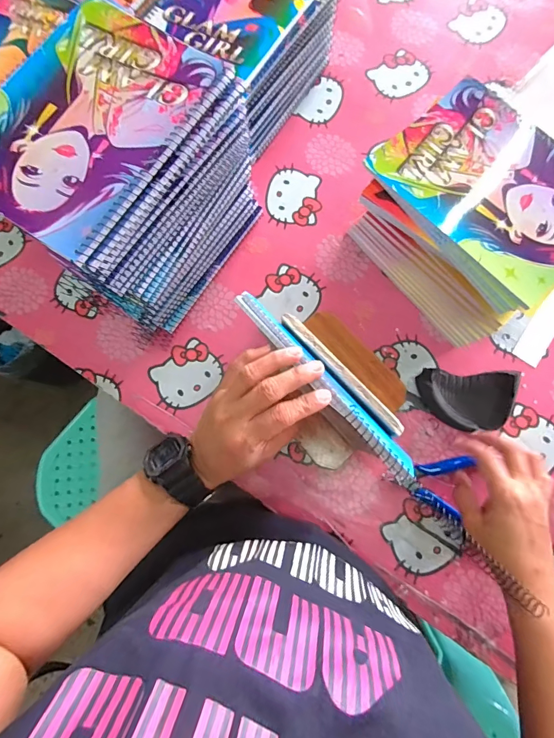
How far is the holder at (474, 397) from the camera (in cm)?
43.4
